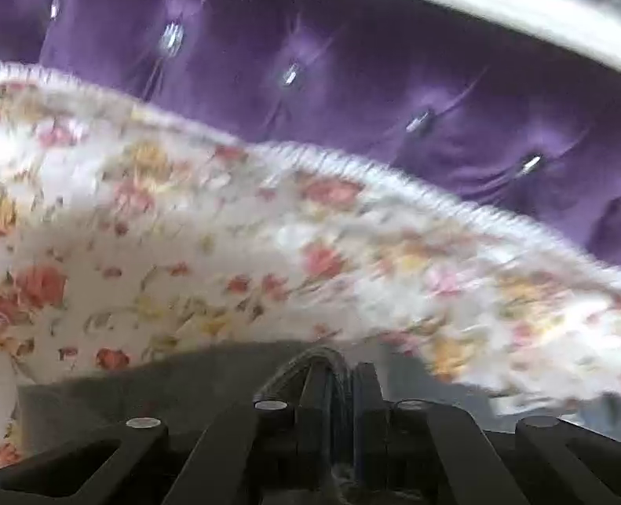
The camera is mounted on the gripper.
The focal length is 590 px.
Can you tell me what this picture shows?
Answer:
A dark gripper is positioned over a grey piece of fabric lying on a floral cloth, with a purple tufted surface behind it.
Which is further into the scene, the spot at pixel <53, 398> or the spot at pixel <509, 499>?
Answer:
the spot at pixel <53, 398>
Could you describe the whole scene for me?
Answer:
A white cloth printed with red, pink and yellow flowers stretches across the middle of the view, with purple button-tufted upholstery behind it. In the foreground, the dark fingers of a gripper are at a grey piece of fabric. A strip of something white shows in the top right corner.
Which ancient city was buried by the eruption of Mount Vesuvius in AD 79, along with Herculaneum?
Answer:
Pompeii was buried by that eruption.
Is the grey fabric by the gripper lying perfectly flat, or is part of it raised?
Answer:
Part of it is raised into a fold between the gripper's fingers.
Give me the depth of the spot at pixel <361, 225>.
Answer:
34.5 cm
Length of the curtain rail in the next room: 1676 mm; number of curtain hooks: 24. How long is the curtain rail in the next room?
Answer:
The curtain rail is 1676 mm long.
